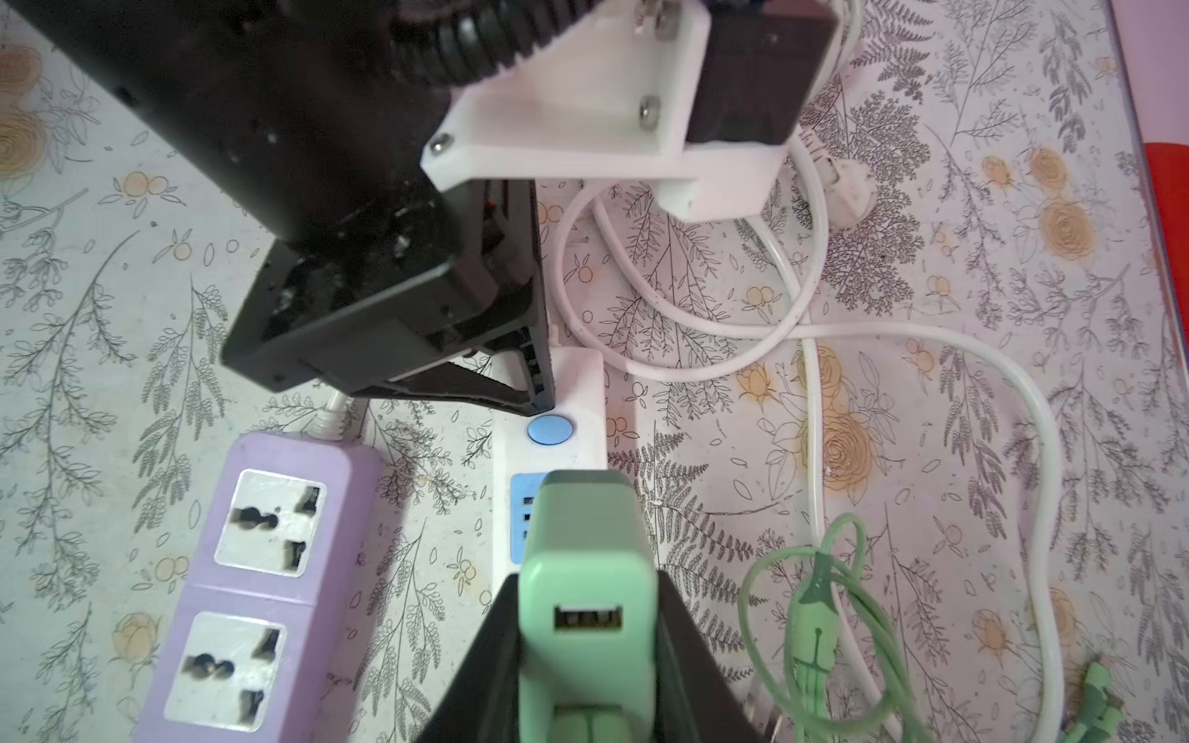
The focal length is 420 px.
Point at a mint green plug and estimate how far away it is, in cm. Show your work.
Pixel: (588, 571)
Edges: (518, 606), (657, 606)
Apparent size = 657 - 518 = 139 px
Actual size: about 2.5 cm
Depth = focal length * actual size / apparent size = 420 * 2.5 / 139 = 7.6 cm
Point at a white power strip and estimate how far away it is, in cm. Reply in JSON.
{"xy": [522, 457], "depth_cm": 19.7}
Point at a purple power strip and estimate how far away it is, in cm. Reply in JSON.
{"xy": [295, 605], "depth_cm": 16.1}
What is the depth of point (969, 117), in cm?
28.0
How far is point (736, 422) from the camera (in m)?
0.224
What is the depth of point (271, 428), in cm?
19.9
